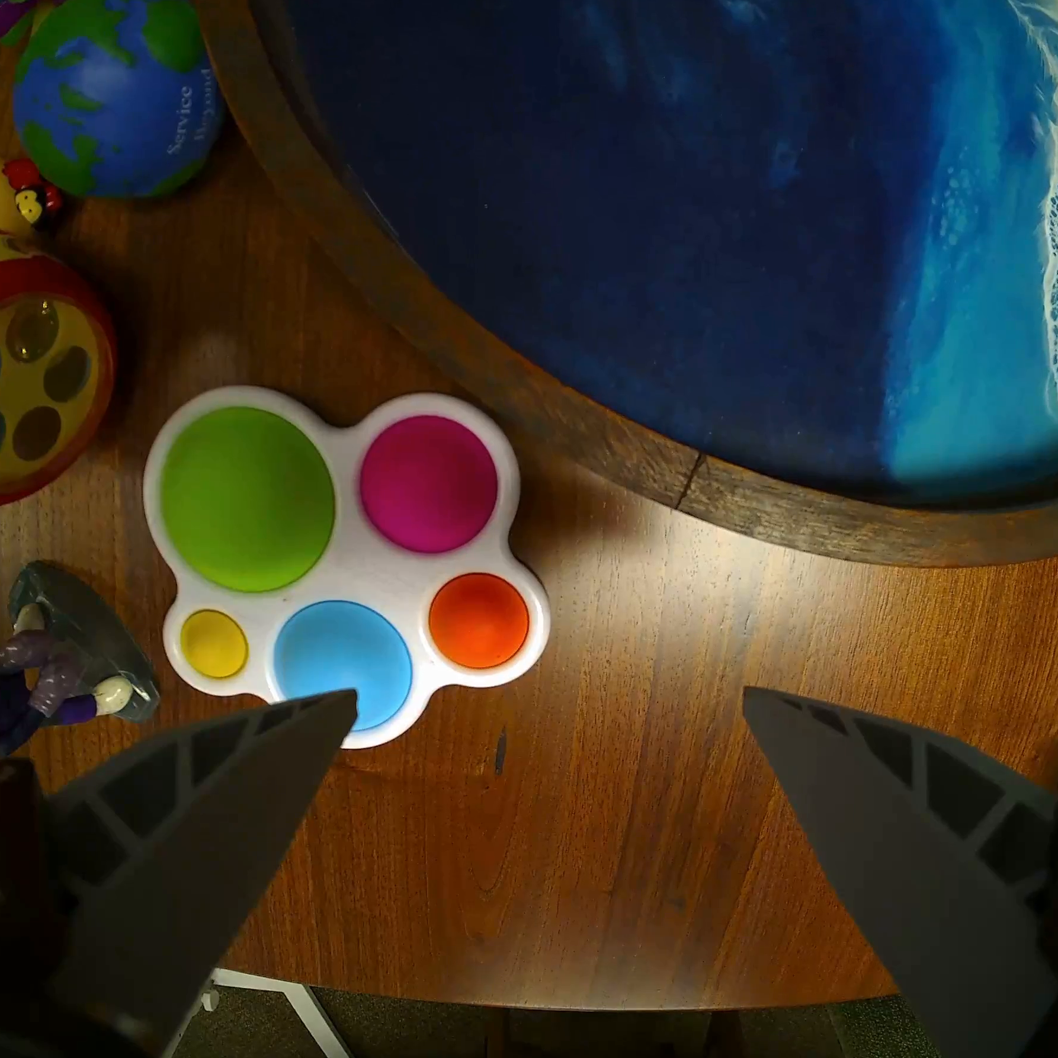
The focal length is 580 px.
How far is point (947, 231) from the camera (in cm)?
16.0
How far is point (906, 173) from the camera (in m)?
0.156
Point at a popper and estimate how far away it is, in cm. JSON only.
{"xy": [335, 567], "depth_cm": 18.5}
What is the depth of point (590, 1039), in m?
1.148
